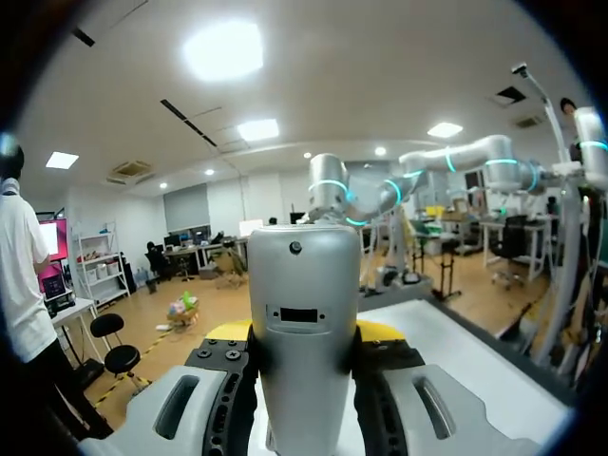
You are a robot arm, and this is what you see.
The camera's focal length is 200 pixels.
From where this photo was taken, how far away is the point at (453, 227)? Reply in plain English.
It's 11.7 ft away.
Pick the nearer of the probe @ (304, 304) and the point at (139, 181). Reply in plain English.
The probe @ (304, 304) is closer.
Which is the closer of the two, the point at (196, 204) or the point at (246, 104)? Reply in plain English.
The point at (246, 104), it seems.
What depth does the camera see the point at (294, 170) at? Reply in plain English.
16.2 ft.
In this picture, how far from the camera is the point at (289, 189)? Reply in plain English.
Maybe 16.3 ft.
